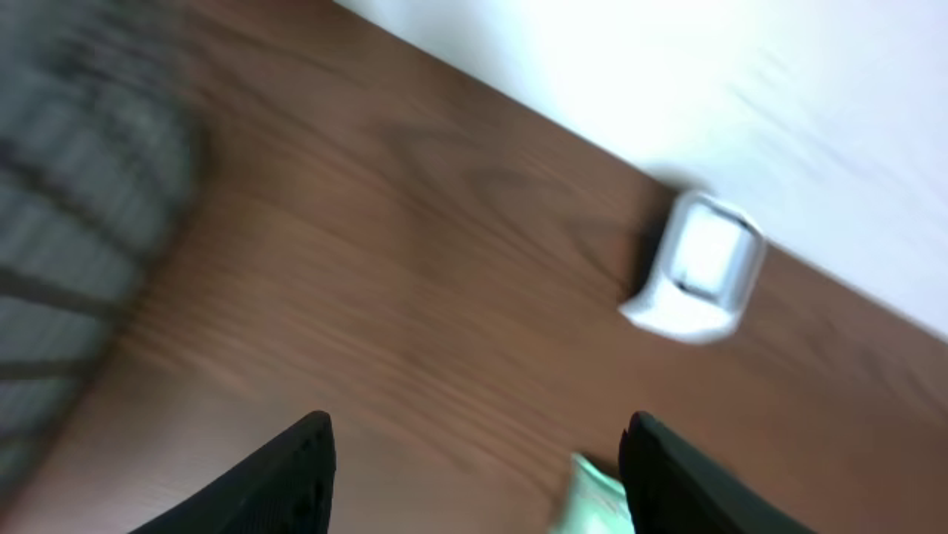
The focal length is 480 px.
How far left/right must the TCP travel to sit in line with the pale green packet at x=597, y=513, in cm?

10.2 to the right

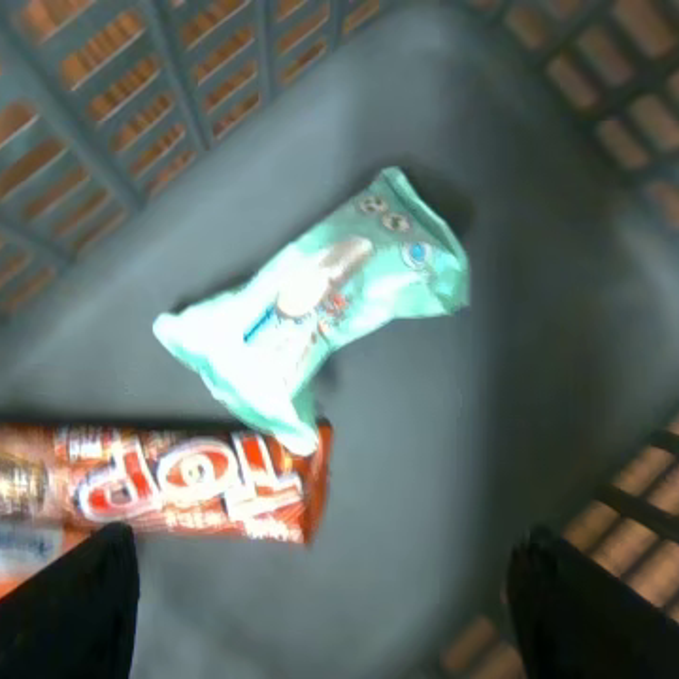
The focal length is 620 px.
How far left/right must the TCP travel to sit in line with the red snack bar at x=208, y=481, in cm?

4.7 to the left

